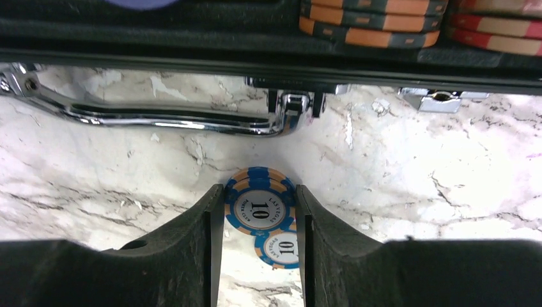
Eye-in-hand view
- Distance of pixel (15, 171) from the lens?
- 15.6 cm
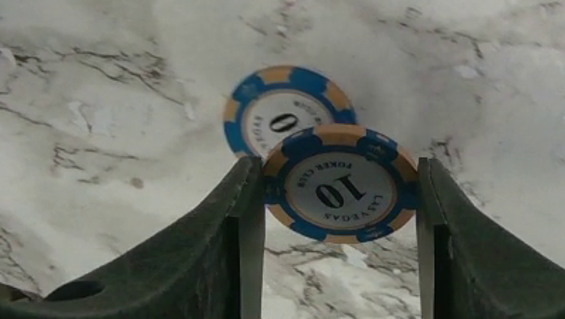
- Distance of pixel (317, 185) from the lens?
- 14.9 cm
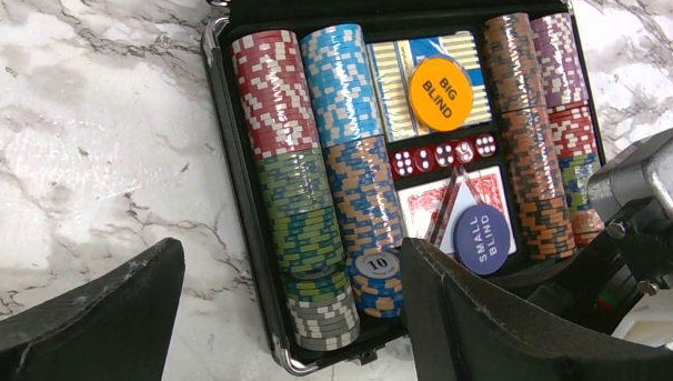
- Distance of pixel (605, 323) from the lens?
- 19.8 cm
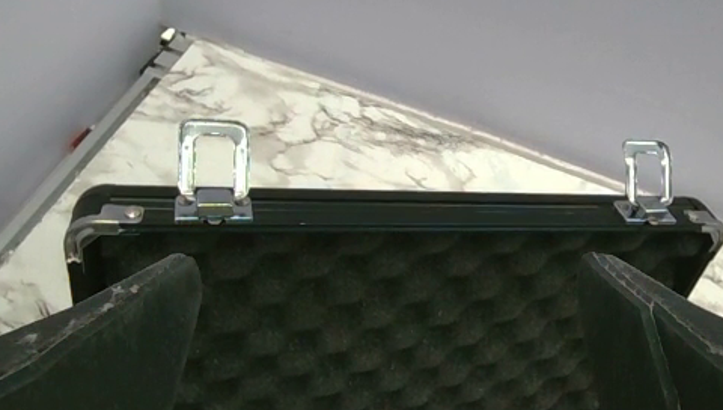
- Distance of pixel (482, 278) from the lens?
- 31.2 cm
